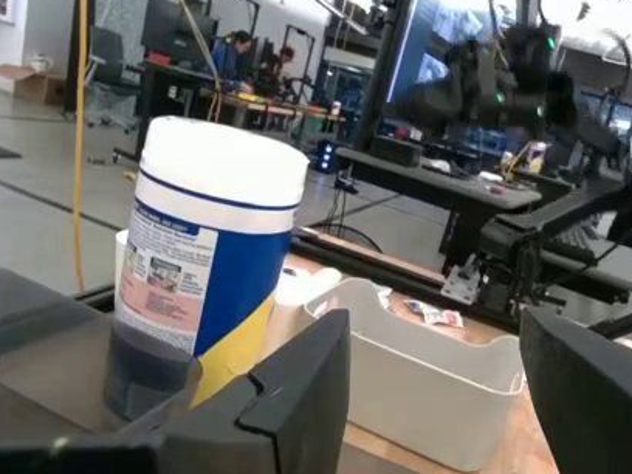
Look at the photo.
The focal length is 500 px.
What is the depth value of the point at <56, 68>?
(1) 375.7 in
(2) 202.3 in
2
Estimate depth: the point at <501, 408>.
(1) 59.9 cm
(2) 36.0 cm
2
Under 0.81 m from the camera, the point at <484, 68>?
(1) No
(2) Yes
2
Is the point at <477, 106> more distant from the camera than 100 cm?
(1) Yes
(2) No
2
